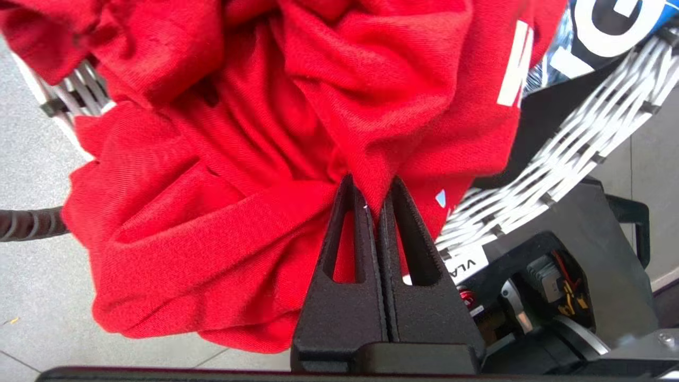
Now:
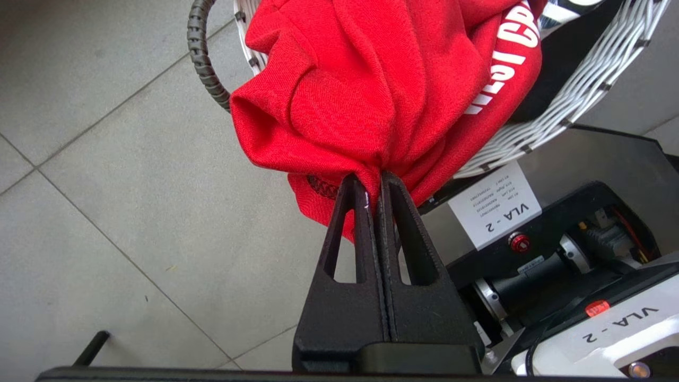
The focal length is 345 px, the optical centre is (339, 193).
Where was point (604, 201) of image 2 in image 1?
[548, 247]
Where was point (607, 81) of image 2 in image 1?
[601, 152]
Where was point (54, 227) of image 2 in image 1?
out of view
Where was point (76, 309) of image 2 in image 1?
out of view
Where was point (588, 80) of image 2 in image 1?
[576, 142]
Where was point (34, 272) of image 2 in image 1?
out of view
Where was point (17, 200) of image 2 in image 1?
out of view
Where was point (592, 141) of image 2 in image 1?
hidden
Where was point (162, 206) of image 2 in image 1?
out of view
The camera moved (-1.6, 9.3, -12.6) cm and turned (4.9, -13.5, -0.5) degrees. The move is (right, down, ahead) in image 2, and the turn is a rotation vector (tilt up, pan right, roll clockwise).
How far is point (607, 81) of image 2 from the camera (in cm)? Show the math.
In image 1: (601, 152)
Lens distortion: small
Without the rotation = (601, 152) rotated by (-4.9, 13.5, 0.5) degrees = (758, 178)
Parallax in x = 758 - 607 = 151 px
Pixels from centre = 758 - 339 = 419 px
Depth = (focal length * move right - pixels from centre * move ahead) / parallax = (345 * (-1.6) - 419 * (-12.6)) / 151 = (-552 - (-5279.4)) / 151 = 4727.4 / 151 = 31.3 cm
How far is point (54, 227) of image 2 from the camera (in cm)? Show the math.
In image 1: out of view, so can't triangulate
Depth ~ 74.2 cm
